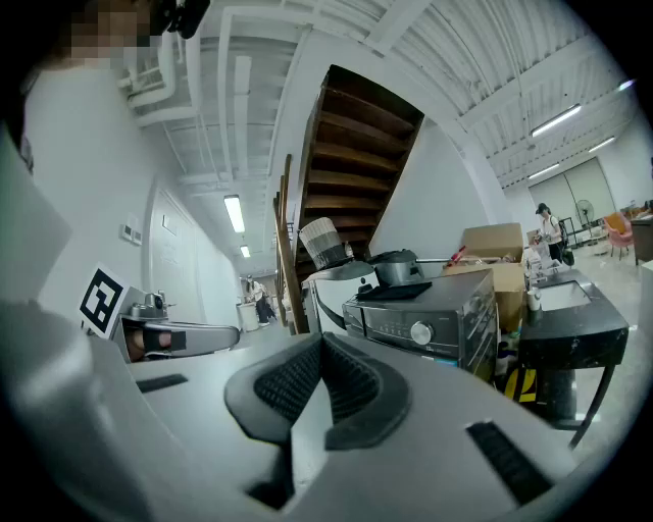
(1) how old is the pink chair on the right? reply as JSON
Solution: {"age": null, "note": "can't tell the chair's age from a photo"}
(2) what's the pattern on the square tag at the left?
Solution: It's a blocky black and white fiducial-style marker pattern.
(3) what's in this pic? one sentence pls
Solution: A fisheye view past a gripper's dark textured fingers into a white-walled indoor space, with a metallic appliance, cardboard boxes, a dark table and a few people in the background.
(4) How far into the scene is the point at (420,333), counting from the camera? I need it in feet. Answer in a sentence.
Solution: The point at (420,333) sits about 1.2 feet away.
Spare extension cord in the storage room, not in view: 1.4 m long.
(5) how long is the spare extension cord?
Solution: 1.4 m
